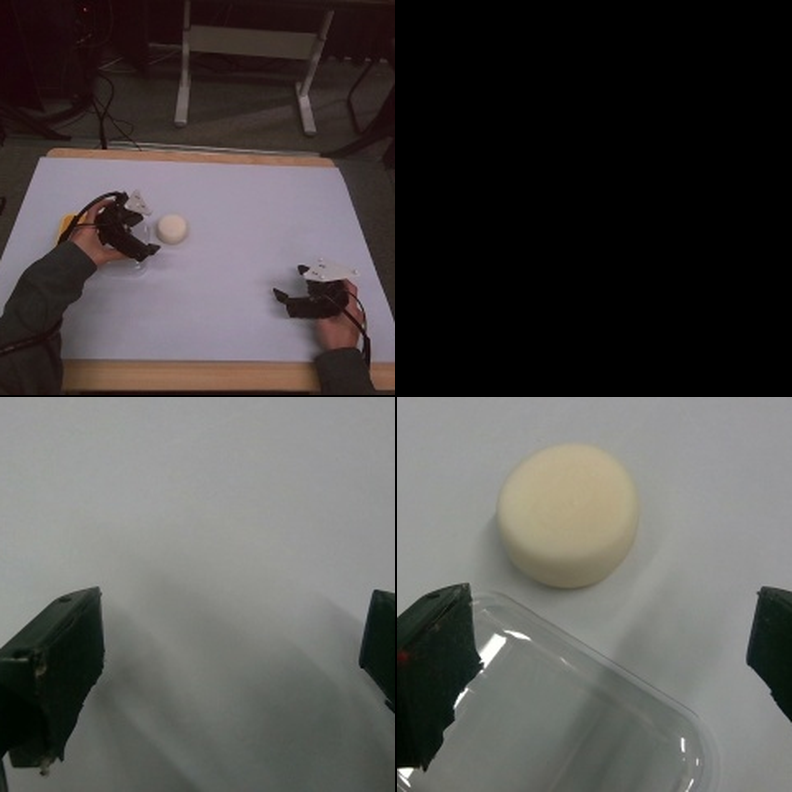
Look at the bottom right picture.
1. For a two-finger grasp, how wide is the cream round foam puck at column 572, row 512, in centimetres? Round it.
6
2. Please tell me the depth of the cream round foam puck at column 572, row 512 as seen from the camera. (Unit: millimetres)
155
